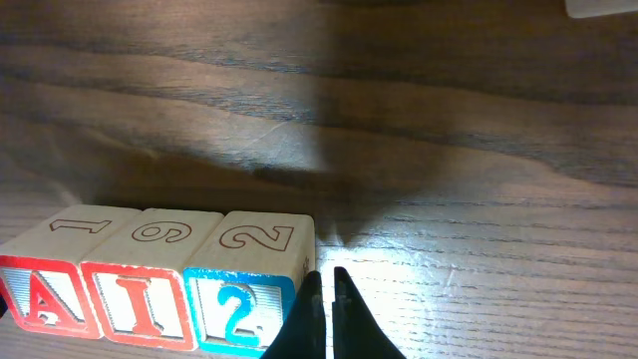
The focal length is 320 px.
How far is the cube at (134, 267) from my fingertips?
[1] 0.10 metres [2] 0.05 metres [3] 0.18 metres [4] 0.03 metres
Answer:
2
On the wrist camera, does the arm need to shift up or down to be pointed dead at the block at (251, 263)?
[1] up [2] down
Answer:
1
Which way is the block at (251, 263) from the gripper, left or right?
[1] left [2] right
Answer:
1
